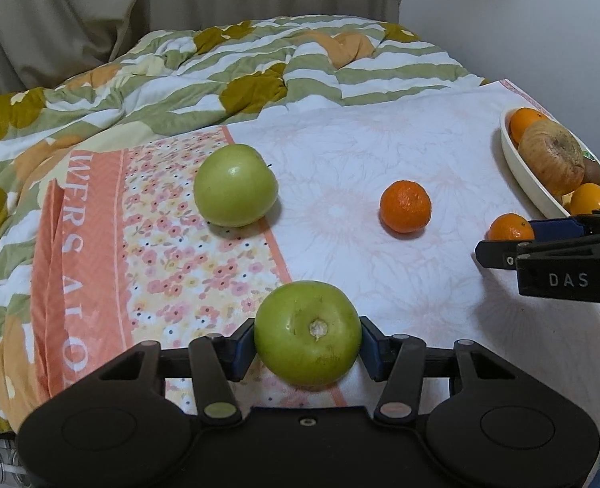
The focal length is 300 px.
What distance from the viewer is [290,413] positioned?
6.1cm

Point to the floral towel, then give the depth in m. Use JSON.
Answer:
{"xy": [179, 234], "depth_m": 0.204}

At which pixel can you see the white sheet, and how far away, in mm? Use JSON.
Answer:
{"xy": [387, 170], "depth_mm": 235}

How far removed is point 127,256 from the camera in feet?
0.637

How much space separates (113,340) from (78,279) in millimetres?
62

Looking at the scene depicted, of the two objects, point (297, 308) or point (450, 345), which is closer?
point (297, 308)

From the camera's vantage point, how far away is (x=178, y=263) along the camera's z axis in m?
0.192

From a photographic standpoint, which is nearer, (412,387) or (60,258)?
(412,387)

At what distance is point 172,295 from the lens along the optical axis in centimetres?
18.0

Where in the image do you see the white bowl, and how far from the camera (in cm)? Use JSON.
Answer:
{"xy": [518, 166], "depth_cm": 21.0}

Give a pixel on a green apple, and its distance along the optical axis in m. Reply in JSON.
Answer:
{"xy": [308, 333], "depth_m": 0.121}

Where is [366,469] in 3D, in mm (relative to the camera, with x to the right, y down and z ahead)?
(12, 41, 42)

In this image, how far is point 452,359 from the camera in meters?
0.091

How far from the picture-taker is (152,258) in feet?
0.635

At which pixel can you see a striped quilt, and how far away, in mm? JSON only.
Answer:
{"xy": [267, 66], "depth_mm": 676}

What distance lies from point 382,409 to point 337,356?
0.193 feet

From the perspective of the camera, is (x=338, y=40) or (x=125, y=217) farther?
(x=338, y=40)

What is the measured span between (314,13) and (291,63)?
80.2 cm

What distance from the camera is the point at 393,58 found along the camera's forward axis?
2.429 ft

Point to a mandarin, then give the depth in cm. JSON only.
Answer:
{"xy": [405, 206], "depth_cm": 18.3}

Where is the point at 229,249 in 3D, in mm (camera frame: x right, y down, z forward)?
(-47, 3, 198)

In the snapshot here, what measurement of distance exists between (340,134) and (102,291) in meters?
0.237

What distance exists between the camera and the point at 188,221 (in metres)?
0.209
